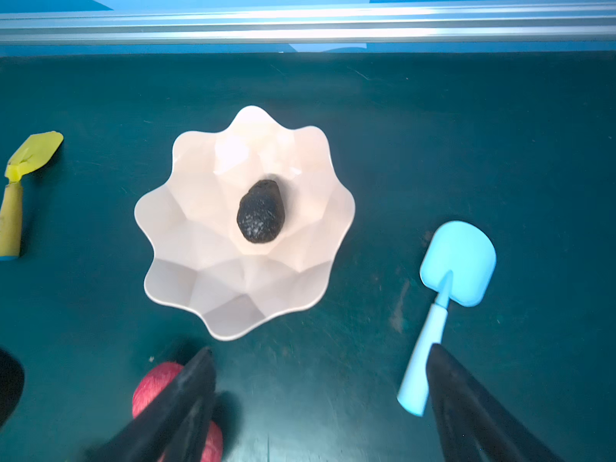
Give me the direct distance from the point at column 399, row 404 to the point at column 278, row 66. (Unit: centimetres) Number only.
48.7
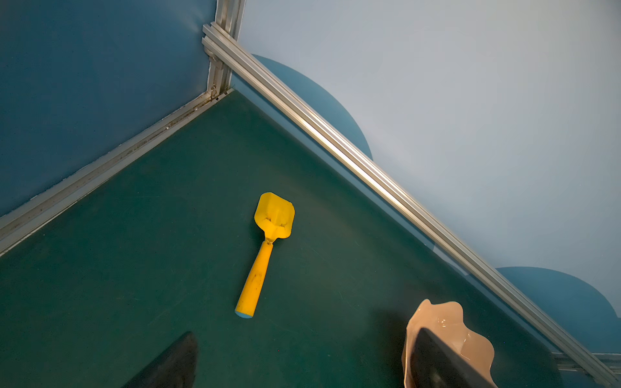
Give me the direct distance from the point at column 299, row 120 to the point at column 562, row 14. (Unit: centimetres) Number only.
36.6
